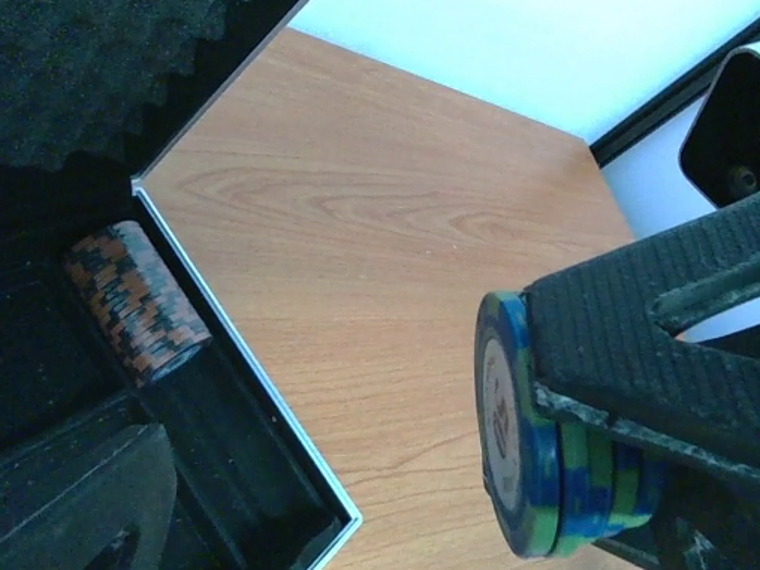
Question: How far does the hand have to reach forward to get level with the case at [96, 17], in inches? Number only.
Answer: 4.7

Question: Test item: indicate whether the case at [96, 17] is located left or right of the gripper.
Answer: left

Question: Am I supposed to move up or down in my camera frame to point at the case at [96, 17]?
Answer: up

